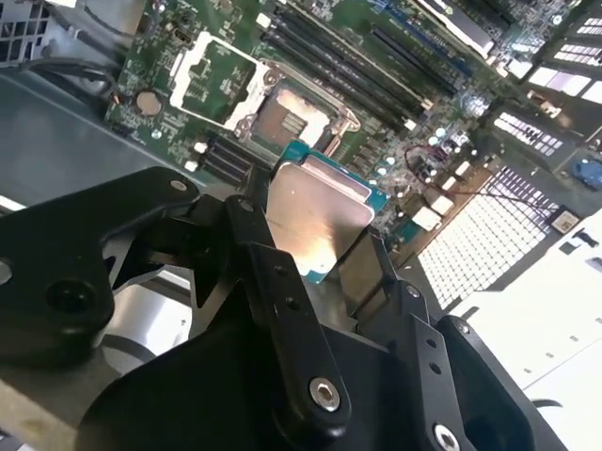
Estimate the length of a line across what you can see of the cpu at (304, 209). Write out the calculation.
Actual size ≈ 4.0 cm
Edges: (268, 185), (354, 241)
Size in the image = √((354 - 268)² + (241 - 185)²) = 103 px
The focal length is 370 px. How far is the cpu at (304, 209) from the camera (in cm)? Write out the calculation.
Depth = focal length · actual size / size in the image = 370 · 4.0 / 103 = 14.4 cm
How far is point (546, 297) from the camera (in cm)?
46.8
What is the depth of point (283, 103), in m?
0.319
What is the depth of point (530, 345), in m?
0.513
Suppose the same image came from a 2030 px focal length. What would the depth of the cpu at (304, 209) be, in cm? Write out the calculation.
Depth = focal length · actual size / size in the image = 2030 · 4.0 / 103 = 78.8 cm
